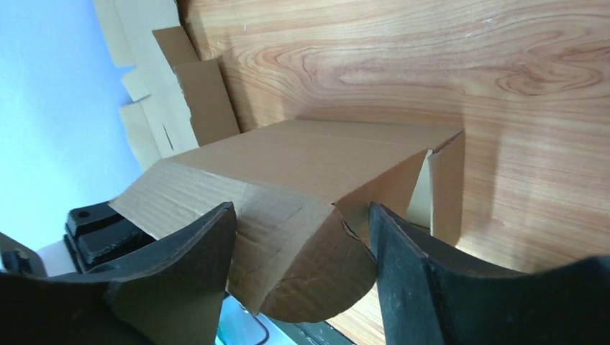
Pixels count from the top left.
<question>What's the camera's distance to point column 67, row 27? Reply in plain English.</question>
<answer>Point column 67, row 27 sits about 596 mm away.</answer>
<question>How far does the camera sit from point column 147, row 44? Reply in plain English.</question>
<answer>Maybe 539 mm.</answer>
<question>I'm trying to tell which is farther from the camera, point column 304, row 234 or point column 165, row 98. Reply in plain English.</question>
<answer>Probably point column 165, row 98.</answer>
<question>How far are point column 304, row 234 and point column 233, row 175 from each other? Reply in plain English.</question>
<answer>Close to 70 mm.</answer>
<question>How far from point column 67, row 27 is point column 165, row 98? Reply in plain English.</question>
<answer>Somewhere around 246 mm.</answer>
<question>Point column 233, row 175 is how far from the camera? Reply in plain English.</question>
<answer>177 mm.</answer>
